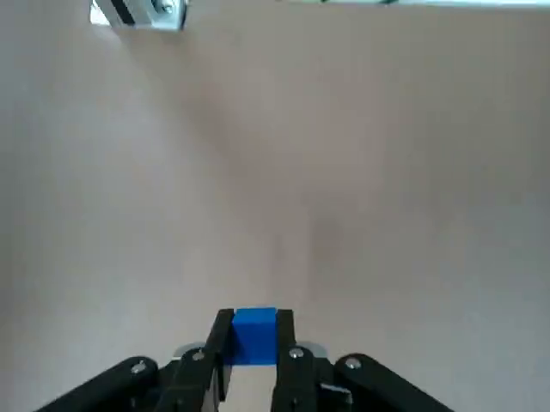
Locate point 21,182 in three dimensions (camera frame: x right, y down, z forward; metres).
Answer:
(-0.199, -0.020, 0.258)

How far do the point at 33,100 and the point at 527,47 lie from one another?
0.41 metres

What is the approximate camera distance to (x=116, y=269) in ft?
0.81

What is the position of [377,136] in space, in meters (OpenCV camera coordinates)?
(0.082, -0.057, 0.268)

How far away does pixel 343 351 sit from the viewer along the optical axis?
241mm

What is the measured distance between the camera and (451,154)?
265 millimetres

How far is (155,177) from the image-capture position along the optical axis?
0.854 feet

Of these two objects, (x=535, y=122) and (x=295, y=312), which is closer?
(x=295, y=312)

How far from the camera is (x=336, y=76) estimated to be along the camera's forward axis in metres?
0.28

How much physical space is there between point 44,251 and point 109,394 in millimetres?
204

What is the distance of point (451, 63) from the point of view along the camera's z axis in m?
0.28

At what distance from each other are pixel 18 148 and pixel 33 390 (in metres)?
0.18

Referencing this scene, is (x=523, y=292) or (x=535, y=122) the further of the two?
(x=535, y=122)

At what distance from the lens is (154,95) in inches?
10.72

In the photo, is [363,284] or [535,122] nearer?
[363,284]

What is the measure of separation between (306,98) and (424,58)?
0.11 m

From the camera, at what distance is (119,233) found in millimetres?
252
